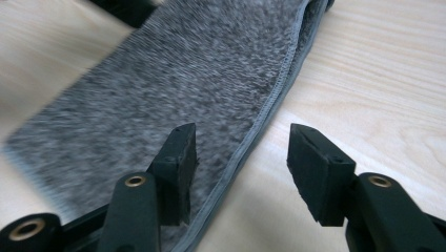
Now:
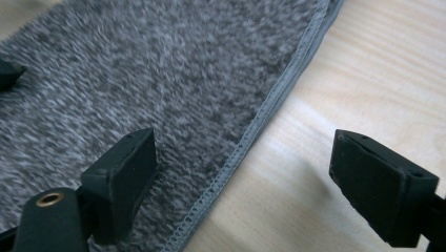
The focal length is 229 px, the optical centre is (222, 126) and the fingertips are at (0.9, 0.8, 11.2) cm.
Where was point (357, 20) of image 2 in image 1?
[329, 46]
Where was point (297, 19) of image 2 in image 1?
[277, 52]
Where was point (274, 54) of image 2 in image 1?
[263, 79]
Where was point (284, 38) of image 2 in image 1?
[269, 67]
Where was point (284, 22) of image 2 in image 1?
[268, 55]
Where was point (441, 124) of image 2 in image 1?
[403, 119]
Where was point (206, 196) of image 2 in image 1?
[219, 186]
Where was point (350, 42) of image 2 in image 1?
[325, 63]
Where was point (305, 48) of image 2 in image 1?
[285, 72]
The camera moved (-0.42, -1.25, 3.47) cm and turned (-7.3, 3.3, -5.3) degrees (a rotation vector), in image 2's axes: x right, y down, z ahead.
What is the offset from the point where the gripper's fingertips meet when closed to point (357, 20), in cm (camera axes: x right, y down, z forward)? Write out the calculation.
Same point in image 1: (329, 46)
Lens distortion: small
With the camera's turn undone = (329, 46) rotated by (7.3, -3.3, 5.3) degrees = (327, 24)
Shift in x = 327 - 357 = -30 px
Pixels from centre = 327 - 222 = 105 px
Depth = (focal length × move right - pixels from centre × move ahead) / shift = (229 × (-0.42) - 105 × 3.47) / (-30) = (-96.18 - 364.35) / (-30) = -460.53 / (-30) = 15.4 cm
Right of the camera = (x - centre x) × depth / focal length = (357 - 222) × 15.4 / 229 = 9.1 cm
Down from the camera = (y - centre y) × depth / focal length = (20 - 126) × 15.4 / 229 = -7.1 cm
From the fingertips = (right, down, depth) - fingertips = (9.1, -7.1, 15.4) - (0.9, 0.8, 11.2) = (8.2, -7.9, 4.2) cm
Would closing now pinch that exact spot? no
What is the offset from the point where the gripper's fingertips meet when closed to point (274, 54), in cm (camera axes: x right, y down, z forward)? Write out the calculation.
Same point in image 1: (263, 79)
Lens distortion: small
With the camera's turn undone = (263, 79) rotated by (7.3, -3.3, 5.3) degrees = (256, 52)
Shift in x = 256 - 274 = -18 px
Pixels from centre = 256 - 222 = 34 px
Depth = (focal length × move right - pixels from centre × move ahead) / shift = (229 × (-0.42) - 34 × 3.47) / (-18) = (-96.18 - 117.98) / (-18) = -214.16 / (-18) = 11.9 cm
Right of the camera = (x - centre x) × depth / focal length = (274 - 222) × 11.9 / 229 = 2.7 cm
Down from the camera = (y - centre y) × depth / focal length = (54 - 126) × 11.9 / 229 = -3.7 cm
From the fingertips = (right, down, depth) - fingertips = (2.7, -3.7, 11.9) - (0.9, 0.8, 11.2) = (1.8, -4.5, 0.7) cm
Would closing now pinch that exact spot? no
